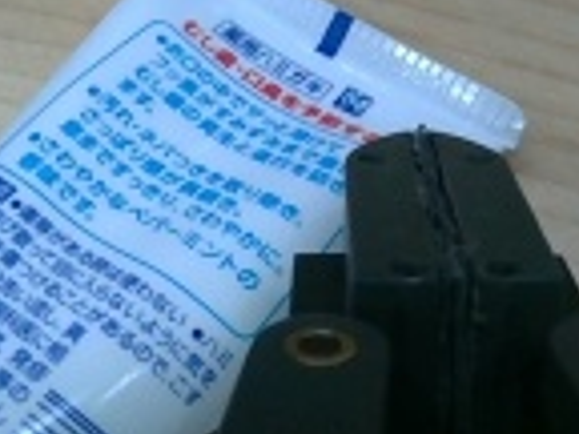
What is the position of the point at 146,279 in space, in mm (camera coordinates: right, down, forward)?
(-15, 7, 98)

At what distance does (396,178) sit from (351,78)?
0.021 m

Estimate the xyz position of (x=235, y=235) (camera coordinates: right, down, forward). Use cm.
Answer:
(-0.6, 0.2, 9.9)

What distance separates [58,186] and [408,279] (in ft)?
0.202

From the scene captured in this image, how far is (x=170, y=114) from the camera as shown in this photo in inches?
4.28

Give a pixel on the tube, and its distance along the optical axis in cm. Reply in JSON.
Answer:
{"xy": [98, 190], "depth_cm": 12.2}

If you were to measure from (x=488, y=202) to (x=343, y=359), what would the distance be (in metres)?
0.027

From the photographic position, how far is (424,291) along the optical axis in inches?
3.08

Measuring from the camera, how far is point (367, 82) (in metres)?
0.111

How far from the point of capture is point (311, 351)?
0.075 metres

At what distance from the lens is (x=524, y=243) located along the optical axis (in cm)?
8.2

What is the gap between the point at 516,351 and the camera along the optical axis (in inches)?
3.07

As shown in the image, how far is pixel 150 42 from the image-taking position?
11.6cm

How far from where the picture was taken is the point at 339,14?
12.8cm

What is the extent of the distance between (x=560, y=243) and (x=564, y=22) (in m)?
0.035
